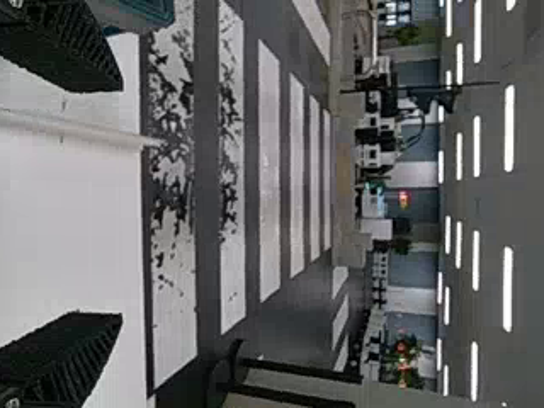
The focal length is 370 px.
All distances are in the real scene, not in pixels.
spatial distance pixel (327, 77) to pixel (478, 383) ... 21.4 feet
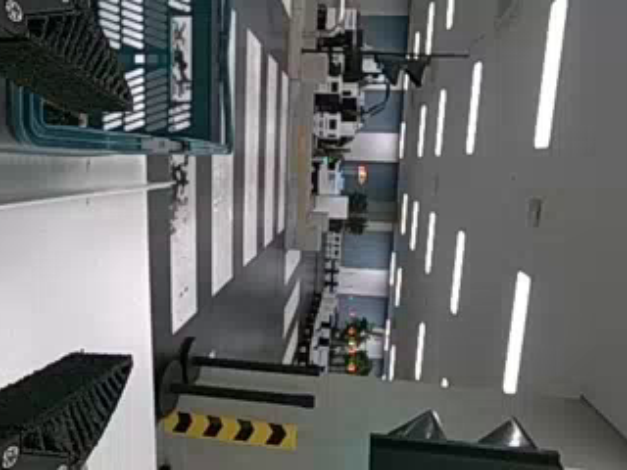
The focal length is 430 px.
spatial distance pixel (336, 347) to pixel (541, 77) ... 25.9 feet
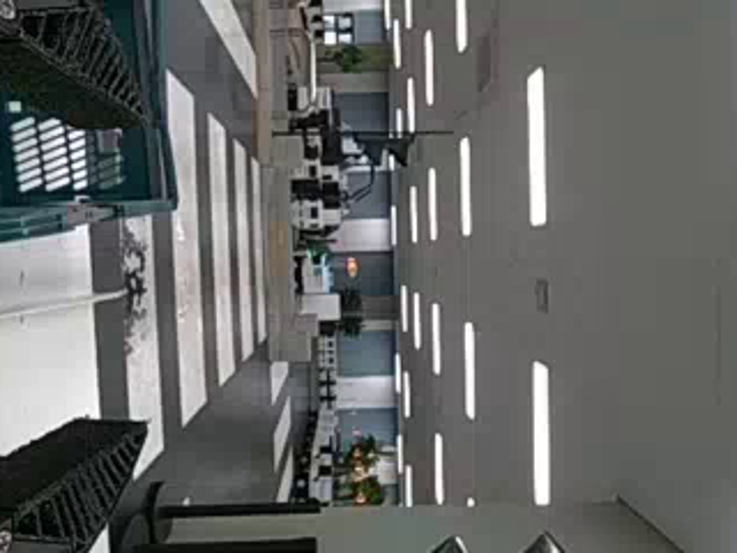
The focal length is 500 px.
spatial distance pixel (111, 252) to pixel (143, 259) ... 1.2 feet
